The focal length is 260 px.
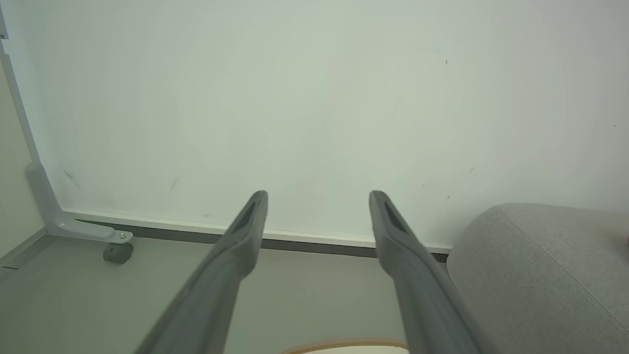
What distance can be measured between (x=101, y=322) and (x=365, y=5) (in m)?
0.844

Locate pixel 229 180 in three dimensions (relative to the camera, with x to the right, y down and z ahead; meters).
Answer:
(-0.219, 0.011, 0.665)

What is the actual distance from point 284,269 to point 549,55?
2.775ft

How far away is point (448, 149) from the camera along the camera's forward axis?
0.664 meters

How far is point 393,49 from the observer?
552 millimetres

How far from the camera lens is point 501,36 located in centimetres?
55.1

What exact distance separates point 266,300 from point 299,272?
5.08 inches

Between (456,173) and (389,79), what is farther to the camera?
(456,173)

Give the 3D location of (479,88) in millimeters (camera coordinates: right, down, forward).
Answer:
(388, -209, 598)

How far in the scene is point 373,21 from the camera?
20.72 inches

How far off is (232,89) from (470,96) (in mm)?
551

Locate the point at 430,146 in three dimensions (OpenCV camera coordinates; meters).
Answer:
(0.299, -0.079, 0.657)

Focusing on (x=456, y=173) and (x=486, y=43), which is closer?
(x=486, y=43)

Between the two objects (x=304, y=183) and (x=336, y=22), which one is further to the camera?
(x=304, y=183)

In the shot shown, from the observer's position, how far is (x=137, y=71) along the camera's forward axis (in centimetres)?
53.5

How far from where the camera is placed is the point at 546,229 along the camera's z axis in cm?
49.9

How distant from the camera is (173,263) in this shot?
66.6cm

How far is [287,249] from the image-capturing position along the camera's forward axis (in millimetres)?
781

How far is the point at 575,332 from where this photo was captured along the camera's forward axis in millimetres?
361

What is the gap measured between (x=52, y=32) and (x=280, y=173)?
0.540 meters

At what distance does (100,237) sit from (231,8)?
613 millimetres
